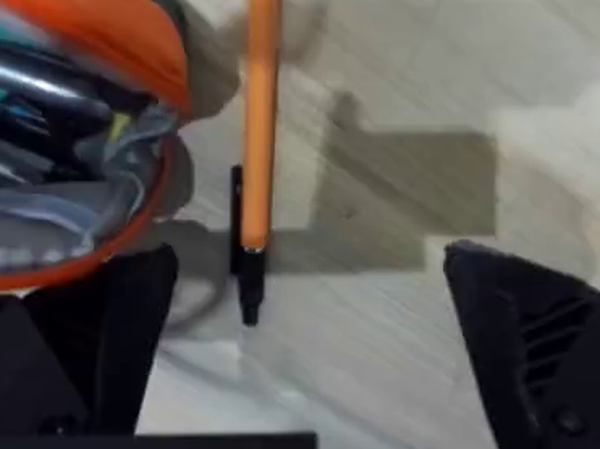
Estimate the distance from the camera to the surface at [257, 402].
25.9 centimeters
Give an estimate of the distance between the surface at [376, 220] and the surface at [172, 315].
9.3 centimeters
Estimate how far from the lens the surface at [376, 220] is.
23.1 centimeters
What's the depth to the surface at [217, 328]?
24.9 centimeters
